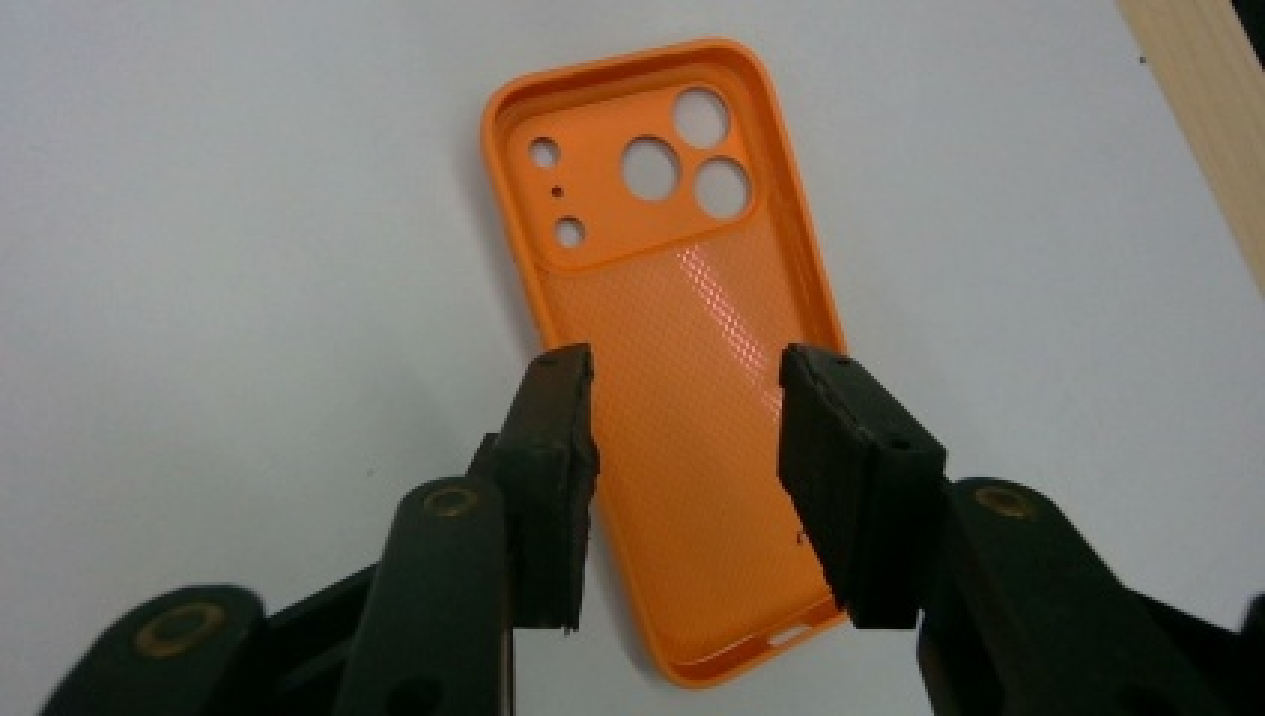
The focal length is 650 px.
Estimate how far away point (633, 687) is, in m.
0.16
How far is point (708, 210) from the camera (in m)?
0.17
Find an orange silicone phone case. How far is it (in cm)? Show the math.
Position in the image: (687, 290)
Endpoints: (610, 61), (783, 647)
Size in pixels = √((783 − 610)² + (647 − 61)²) = 611 px
Real size ≈ 15.6 cm
Distance = focal length × real size / size in pixels = 650 × 15.6 / 611 = 16.6 cm
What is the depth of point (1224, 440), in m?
0.22
